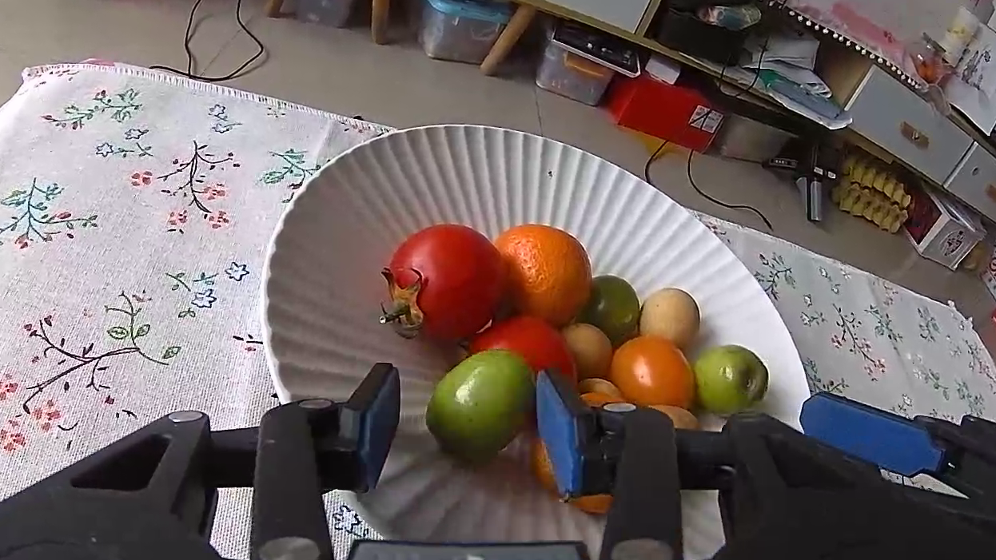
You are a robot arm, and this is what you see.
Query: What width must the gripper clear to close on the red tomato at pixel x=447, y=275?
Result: 3.9 cm
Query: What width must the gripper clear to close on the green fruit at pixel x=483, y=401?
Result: 3.3 cm
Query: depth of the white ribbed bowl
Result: 24.9 cm
